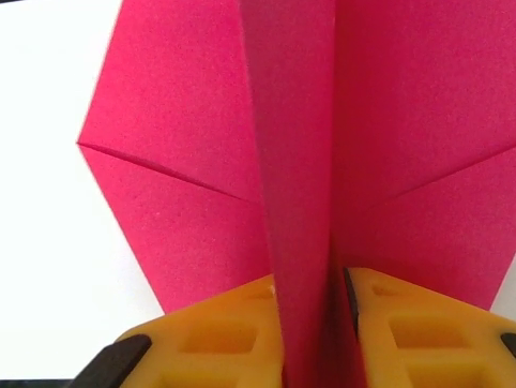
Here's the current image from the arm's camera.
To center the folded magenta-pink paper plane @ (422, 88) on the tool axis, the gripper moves 0.020 m to the right and 0.042 m up.
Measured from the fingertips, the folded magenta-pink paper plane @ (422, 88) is 0.049 m away.
